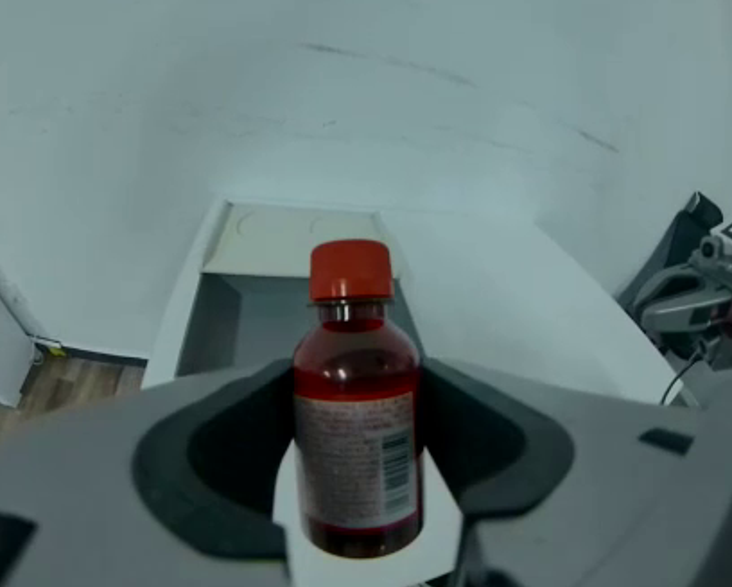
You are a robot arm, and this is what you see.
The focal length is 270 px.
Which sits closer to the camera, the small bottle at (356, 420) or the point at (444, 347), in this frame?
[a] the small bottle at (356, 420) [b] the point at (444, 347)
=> [a] the small bottle at (356, 420)
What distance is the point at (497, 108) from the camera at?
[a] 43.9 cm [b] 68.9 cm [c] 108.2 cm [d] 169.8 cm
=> [a] 43.9 cm
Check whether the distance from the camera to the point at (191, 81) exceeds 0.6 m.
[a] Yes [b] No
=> [b] No
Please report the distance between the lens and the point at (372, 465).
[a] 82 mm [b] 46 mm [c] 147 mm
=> [a] 82 mm
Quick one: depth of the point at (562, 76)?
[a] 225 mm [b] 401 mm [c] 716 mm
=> [b] 401 mm
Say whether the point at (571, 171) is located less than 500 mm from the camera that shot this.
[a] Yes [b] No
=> [b] No
